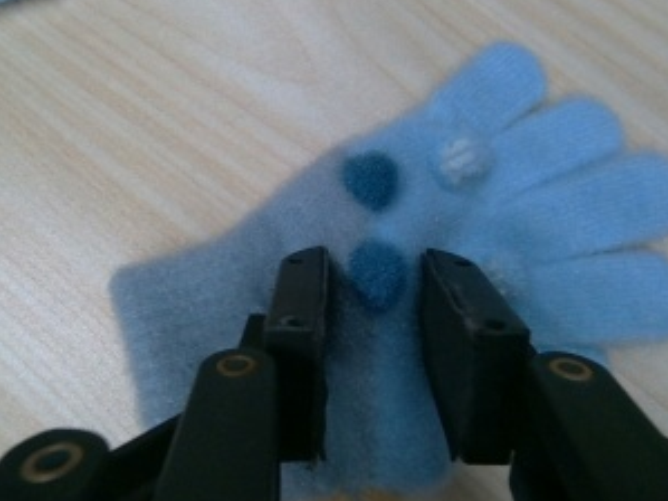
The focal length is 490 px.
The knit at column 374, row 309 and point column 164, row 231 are 5.5 centimetres apart.
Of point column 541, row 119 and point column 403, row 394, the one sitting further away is point column 541, row 119.
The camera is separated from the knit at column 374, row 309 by 9.6 centimetres.
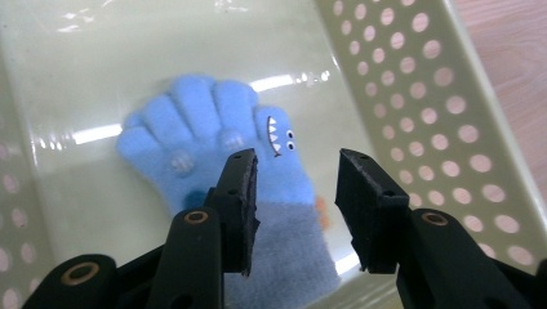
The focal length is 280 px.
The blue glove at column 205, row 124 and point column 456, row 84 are 12.6 centimetres apart.
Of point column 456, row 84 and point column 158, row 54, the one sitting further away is point column 158, row 54.
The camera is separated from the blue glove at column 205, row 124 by 15.1 centimetres.
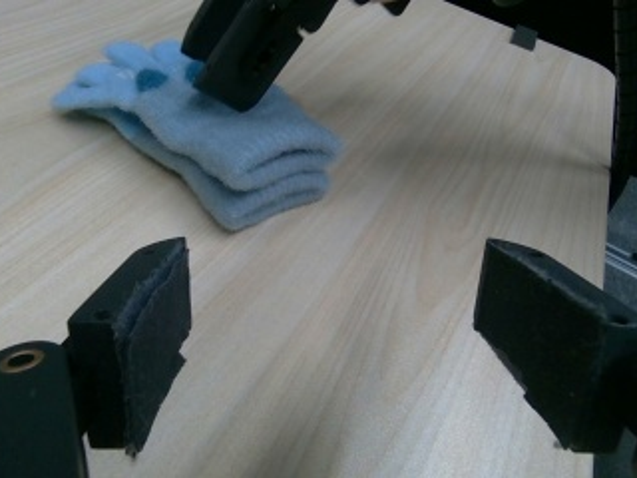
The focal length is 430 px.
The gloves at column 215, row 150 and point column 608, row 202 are 21.8 centimetres apart.
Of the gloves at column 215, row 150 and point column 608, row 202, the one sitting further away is point column 608, row 202.
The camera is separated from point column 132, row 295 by 6.9 centimetres.
